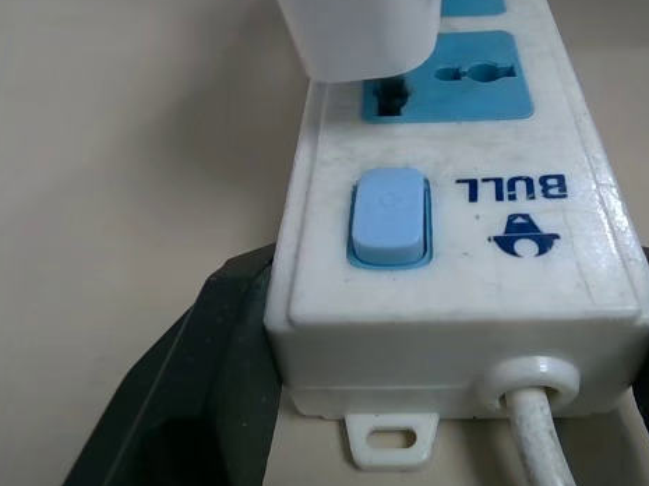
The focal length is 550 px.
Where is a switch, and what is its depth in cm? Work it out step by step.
Pixel: (390, 193)
Edges: (352, 217), (424, 217)
Size in the image = 424 − 352 = 72 px
True size ≈ 1.1 cm
Distance = focal length × true size / size in the image = 550 × 1.1 / 72 = 8.4 cm
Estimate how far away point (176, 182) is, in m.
0.14
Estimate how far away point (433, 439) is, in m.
0.10
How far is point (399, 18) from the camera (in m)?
0.08
